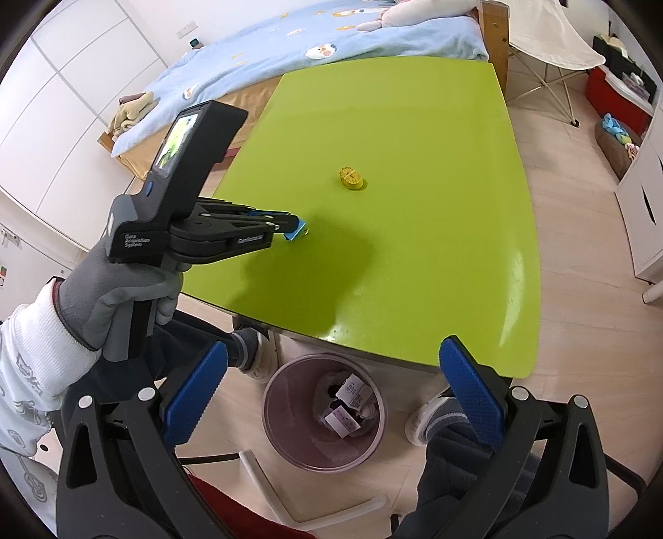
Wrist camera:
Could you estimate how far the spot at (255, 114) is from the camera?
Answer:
I'd say 27.1 in.
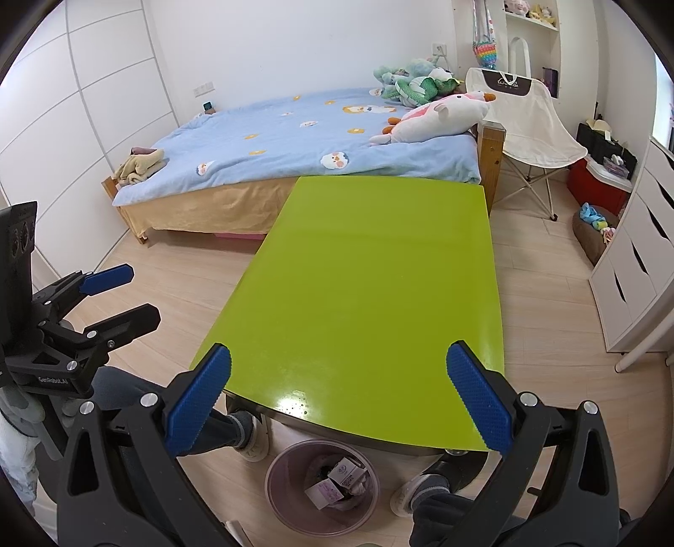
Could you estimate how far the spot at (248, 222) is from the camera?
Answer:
I'd say 37.1 in.
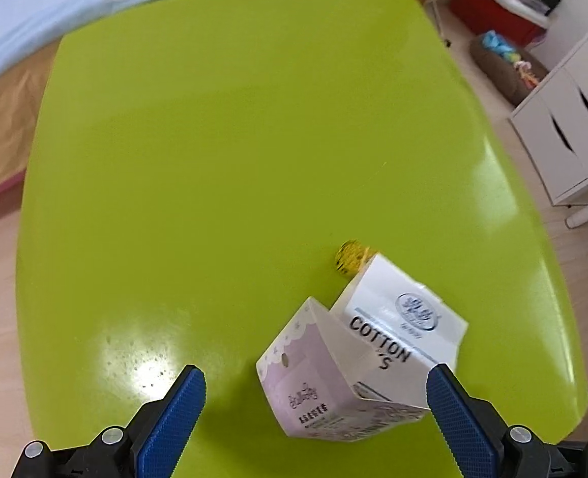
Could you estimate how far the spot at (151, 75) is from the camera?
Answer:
I'd say 9.5 in.
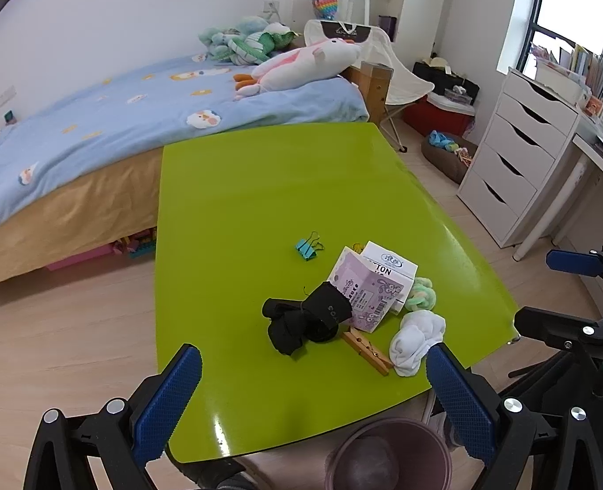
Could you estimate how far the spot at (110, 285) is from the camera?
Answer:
I'd say 28.4 in.
